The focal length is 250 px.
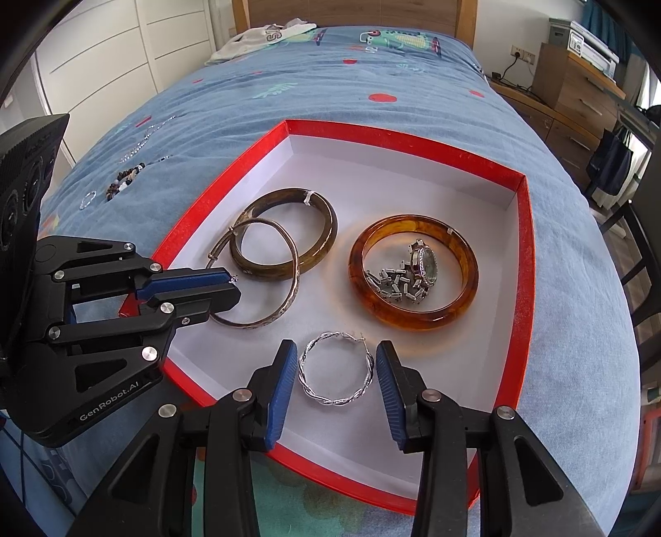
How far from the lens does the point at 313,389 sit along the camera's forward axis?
0.117 meters

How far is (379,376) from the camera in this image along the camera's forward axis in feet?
0.358

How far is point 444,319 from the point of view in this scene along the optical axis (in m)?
0.120

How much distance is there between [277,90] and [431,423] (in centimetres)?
50.7

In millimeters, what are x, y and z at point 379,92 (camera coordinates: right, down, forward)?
(70, -309, 329)

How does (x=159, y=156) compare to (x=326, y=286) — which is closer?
(x=326, y=286)

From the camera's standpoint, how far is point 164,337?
9.1 centimetres

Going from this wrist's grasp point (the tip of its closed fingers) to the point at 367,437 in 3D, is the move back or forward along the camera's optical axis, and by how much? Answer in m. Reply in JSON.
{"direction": "back", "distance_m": 0.027}

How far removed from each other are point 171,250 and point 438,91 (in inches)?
19.90

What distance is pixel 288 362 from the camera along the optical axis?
102 mm

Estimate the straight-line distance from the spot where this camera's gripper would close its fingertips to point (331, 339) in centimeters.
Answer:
0.7

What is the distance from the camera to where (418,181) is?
182 millimetres

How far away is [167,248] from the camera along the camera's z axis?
0.452 ft

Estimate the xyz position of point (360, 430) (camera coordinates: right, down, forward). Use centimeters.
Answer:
(1.1, 7.0, 10.5)

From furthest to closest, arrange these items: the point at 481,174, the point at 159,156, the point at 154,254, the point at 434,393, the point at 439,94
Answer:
the point at 439,94 > the point at 159,156 > the point at 481,174 > the point at 154,254 > the point at 434,393

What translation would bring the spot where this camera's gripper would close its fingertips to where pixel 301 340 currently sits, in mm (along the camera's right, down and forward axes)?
(-19, -5, 1)

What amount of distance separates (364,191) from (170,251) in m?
0.145

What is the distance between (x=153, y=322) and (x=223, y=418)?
5.7cm

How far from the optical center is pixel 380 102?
0.298 m

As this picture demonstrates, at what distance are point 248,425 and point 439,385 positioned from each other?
0.295 feet

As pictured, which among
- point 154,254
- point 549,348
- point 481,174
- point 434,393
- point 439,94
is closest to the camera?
point 434,393

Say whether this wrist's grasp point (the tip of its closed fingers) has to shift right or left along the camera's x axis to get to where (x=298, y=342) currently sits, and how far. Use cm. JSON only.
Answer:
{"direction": "left", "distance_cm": 2.1}

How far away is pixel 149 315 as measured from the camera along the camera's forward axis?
3.58 inches

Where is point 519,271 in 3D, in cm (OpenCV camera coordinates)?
(10.0, -0.6, 11.3)

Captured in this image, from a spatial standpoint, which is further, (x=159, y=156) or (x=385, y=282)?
(x=159, y=156)

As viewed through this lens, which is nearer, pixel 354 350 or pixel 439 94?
pixel 354 350

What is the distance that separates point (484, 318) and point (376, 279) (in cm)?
6.7
